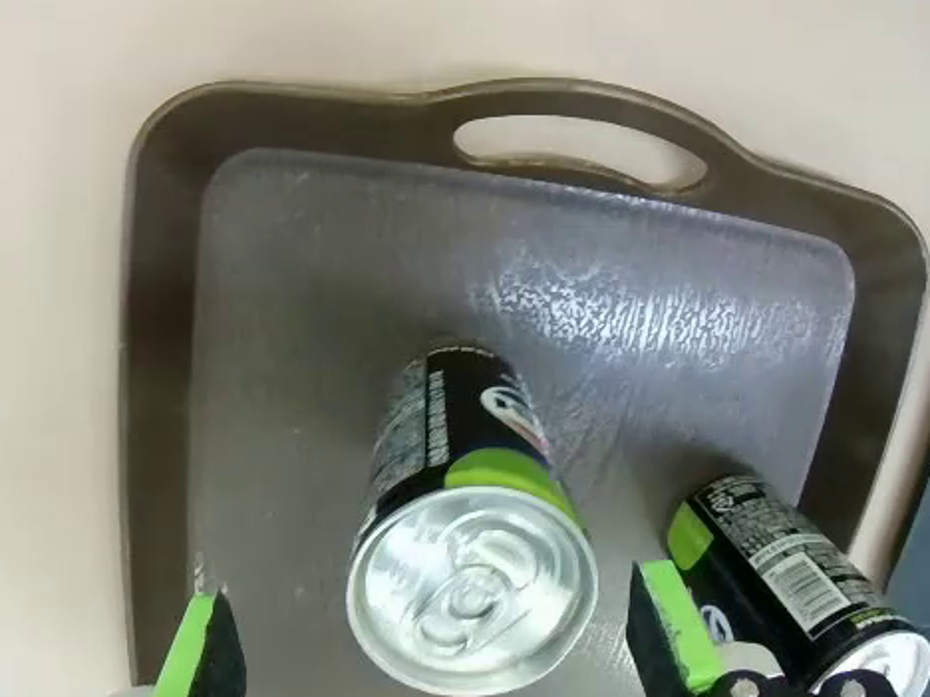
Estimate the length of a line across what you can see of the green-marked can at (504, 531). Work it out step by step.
True size: about 4.6 cm
Edges: (371, 502), (590, 550)
Size in the image = sqrt((590 - 371)^2 + (550 - 502)^2) = 224 px
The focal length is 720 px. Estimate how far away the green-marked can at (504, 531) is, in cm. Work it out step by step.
Distance from the camera = focal length * true size / size in the image = 720 * 4.6 / 224 = 14.8 cm
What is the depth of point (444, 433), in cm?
16.5
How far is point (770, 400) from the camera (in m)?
0.250
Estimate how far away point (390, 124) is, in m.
0.214
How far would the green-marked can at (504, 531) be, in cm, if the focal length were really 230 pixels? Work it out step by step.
Distance from the camera = focal length * true size / size in the image = 230 * 4.6 / 224 = 4.7 cm
